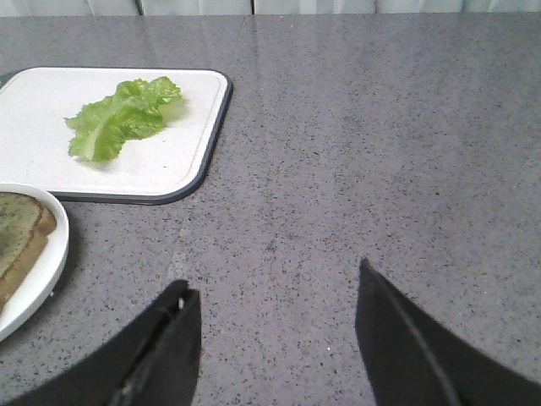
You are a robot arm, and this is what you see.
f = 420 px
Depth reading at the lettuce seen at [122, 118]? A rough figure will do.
0.47 m
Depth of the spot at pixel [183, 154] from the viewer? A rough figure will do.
0.44 m
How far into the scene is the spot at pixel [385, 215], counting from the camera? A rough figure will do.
0.38 m
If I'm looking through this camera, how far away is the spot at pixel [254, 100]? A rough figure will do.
0.52 m
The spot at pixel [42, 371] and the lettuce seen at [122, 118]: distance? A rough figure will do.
0.27 m
